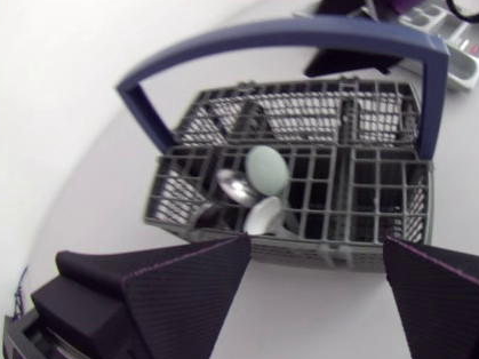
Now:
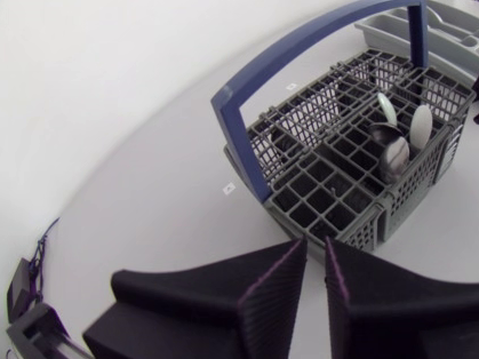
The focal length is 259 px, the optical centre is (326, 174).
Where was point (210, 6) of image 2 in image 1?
[138, 14]
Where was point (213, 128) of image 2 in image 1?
[152, 150]
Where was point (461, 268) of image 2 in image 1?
hidden
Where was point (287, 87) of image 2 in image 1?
hidden
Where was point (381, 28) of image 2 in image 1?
hidden
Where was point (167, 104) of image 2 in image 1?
[107, 127]
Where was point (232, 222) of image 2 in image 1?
hidden
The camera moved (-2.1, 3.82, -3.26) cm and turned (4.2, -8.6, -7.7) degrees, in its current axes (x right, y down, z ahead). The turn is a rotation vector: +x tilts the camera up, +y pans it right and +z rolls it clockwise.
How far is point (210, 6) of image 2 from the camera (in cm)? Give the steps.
Match in image 1: (138, 14)
Lens distortion: too large to triangulate
Depth by eye ≈ 49.2 cm
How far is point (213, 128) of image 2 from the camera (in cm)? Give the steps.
Match in image 1: (152, 150)
Lens distortion: too large to triangulate
Depth by eye ≈ 44.9 cm
